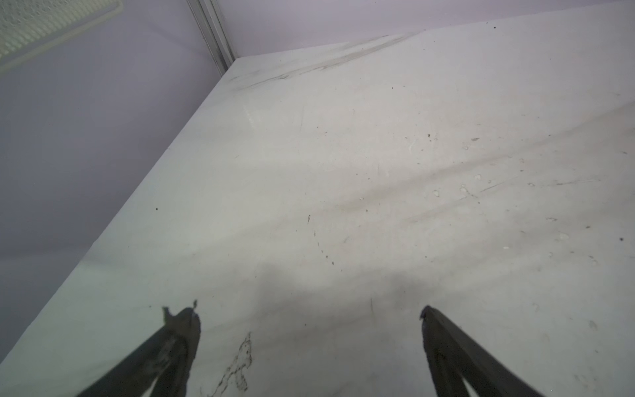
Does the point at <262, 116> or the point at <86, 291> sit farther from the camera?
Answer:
It would be the point at <262, 116>.
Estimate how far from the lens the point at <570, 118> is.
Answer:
Approximately 7.4 inches.
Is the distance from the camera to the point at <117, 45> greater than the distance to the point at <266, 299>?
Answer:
Yep
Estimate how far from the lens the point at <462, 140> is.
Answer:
I'd say 7.8 inches.
